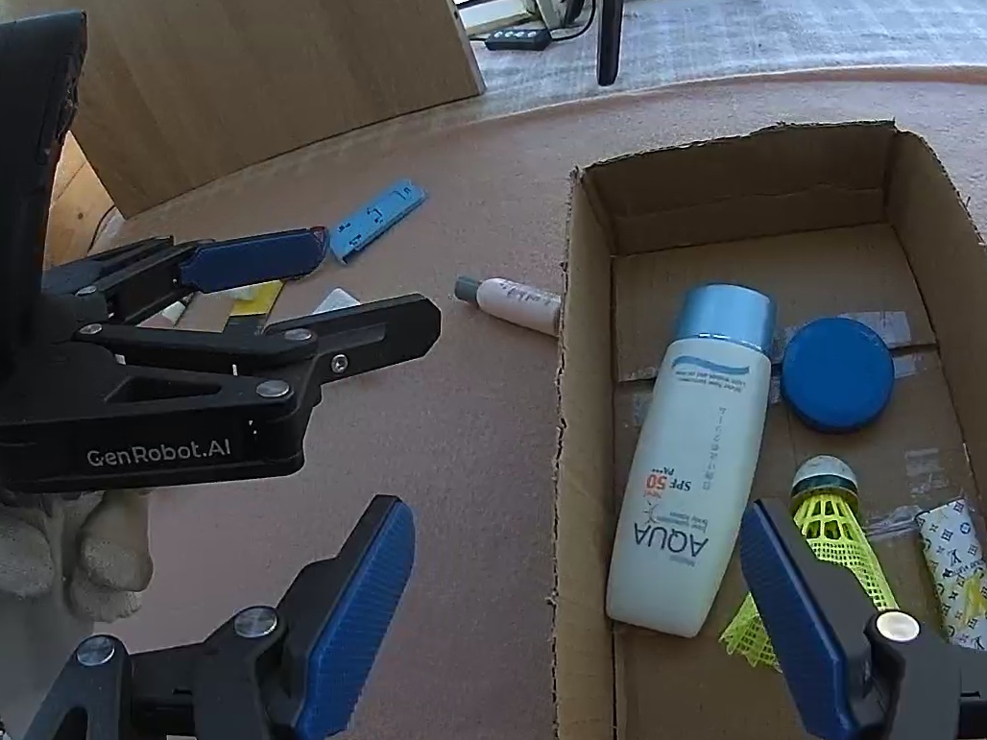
### Pushing the small patterned packet at [967, 574] from its left side in the image, would it travel toward the edge or the middle of the photo?
[A] the edge
[B] the middle
A

### If you listed the objects in the order a Hebrew reader scans a line, which comes first, the white sunscreen bottle at [690, 481] or the small patterned packet at [967, 574]?
[A] the small patterned packet
[B] the white sunscreen bottle
A

### Pushing the white sunscreen bottle at [690, 481] away from the yellow shuttlecock at [845, 546]: left or right, camera view?
[A] left
[B] right
A

